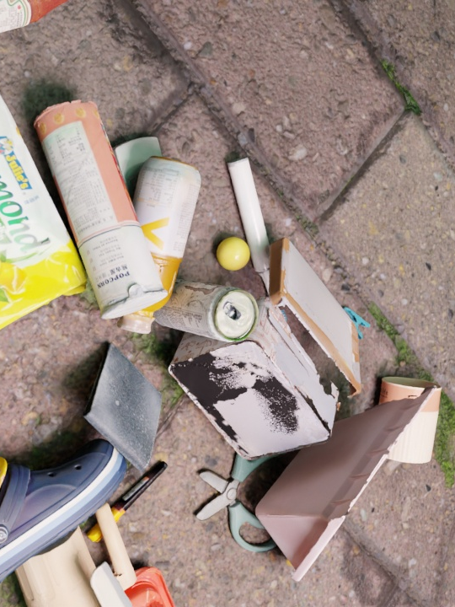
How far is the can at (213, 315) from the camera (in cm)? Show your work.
Endpoints: (169, 298), (257, 321)
True size ≈ 10.1 cm
Size in pixels = √((257 - 169)² + (321 - 298)²) = 91 px
Focal length ≈ 770 px
Distance = focal length · true size / size in pixels = 770 · 10.1 / 91 = 85.5 cm
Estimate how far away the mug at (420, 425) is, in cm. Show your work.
Endpoints: (409, 378), (409, 463)
True size ≈ 12.2 cm
Size in pixels = 463 - 378 = 85 px
Distance = focal length · true size / size in pixels = 770 · 12.2 / 85 = 110.5 cm
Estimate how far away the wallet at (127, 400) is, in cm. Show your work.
Endpoints: (110, 344), (144, 471)
True size ≈ 14.6 cm
Size in pixels = √((144 - 110)² + (471 - 344)²) = 131 px
Distance = focal length · true size / size in pixels = 770 · 14.6 / 131 = 85.8 cm
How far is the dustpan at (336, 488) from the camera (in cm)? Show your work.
Endpoints: (434, 385), (293, 578)
True size ≈ 29.4 cm
Size in pixels = √((434 - 293)² + (578 - 385)²) = 239 px
Distance = focal length · true size / size in pixels = 770 · 29.4 / 239 = 94.7 cm
